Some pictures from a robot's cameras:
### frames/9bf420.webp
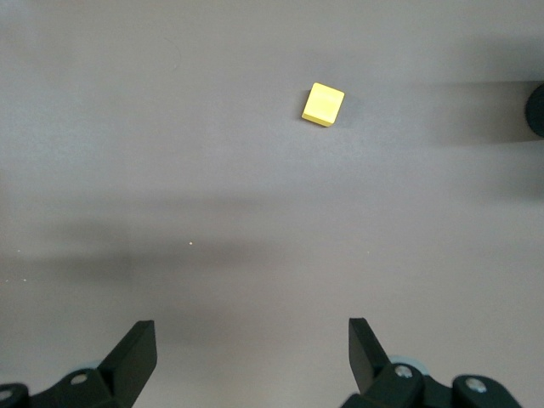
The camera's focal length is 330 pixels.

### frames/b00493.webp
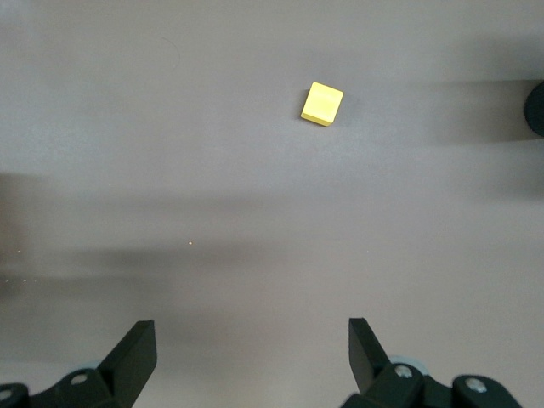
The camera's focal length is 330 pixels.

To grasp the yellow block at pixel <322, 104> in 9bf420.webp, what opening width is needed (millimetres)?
53
